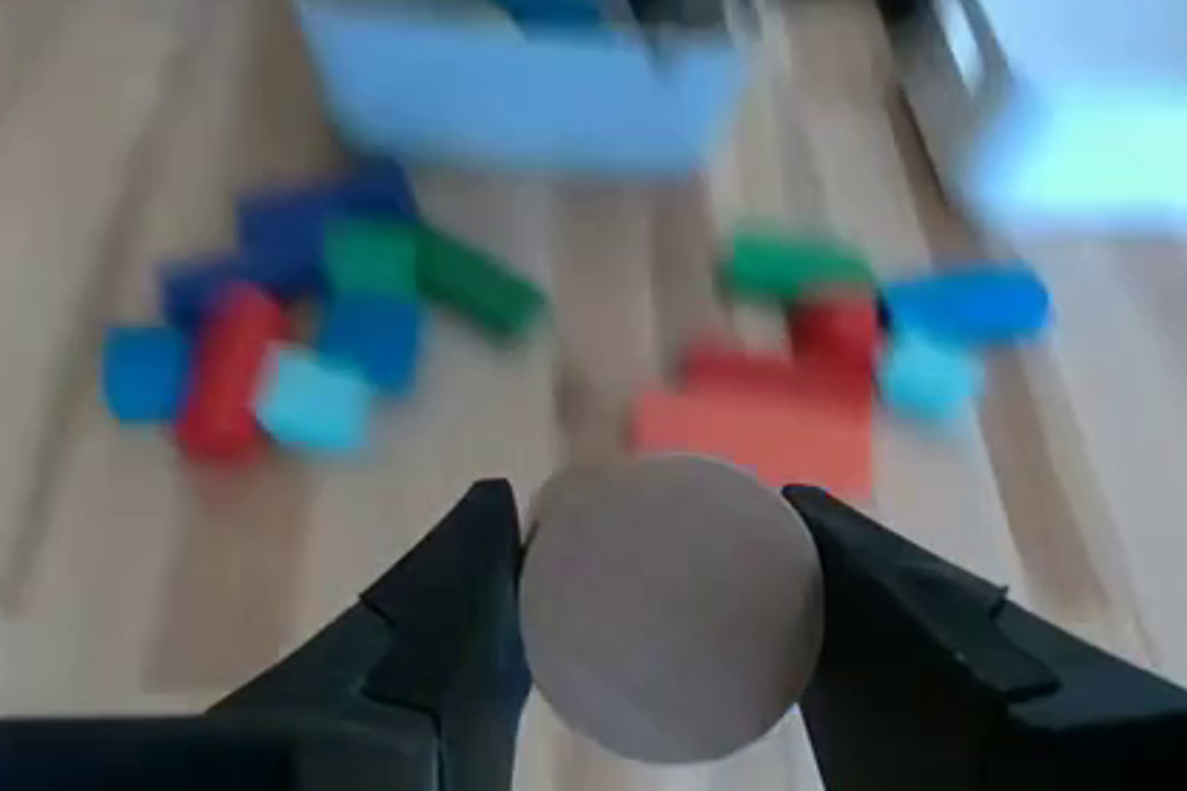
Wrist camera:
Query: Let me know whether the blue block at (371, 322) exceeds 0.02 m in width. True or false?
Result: True.
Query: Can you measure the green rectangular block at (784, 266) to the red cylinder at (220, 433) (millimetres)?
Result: 243 mm.
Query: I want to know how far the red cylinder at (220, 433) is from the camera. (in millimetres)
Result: 327 mm.
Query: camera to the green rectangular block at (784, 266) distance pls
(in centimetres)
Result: 40.7 cm.
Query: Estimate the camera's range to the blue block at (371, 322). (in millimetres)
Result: 359 mm.
